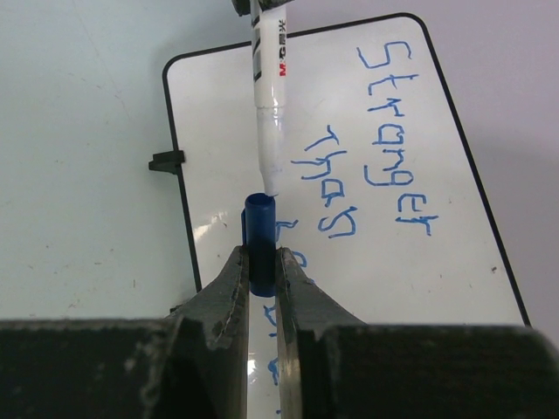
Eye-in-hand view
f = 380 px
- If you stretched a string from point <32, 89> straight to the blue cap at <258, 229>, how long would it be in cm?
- 30.5 cm
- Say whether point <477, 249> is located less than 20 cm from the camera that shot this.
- No
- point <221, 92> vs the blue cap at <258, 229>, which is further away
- Point <221, 92>
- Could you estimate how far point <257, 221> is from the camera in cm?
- 13.5 cm
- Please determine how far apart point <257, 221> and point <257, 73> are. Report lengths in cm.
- 5.0 cm
